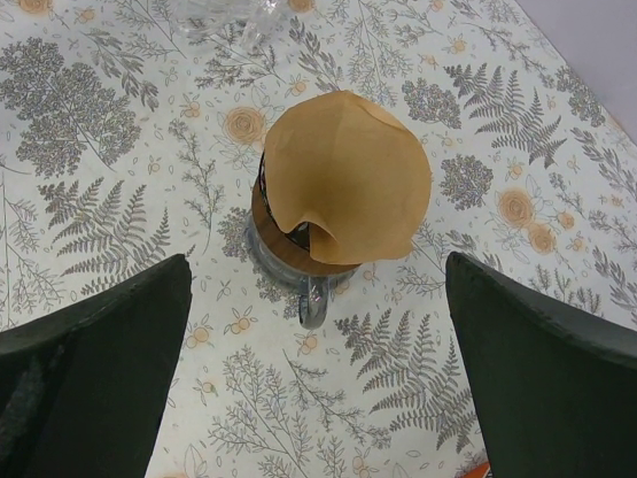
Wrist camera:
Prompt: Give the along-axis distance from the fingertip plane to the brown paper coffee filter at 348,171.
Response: Around 4.9 in forward.

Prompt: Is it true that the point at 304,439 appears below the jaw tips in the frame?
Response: Yes.

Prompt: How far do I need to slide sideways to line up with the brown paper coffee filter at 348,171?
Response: 0.8 in to the right, approximately.

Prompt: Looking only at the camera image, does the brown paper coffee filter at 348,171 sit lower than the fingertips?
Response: No.

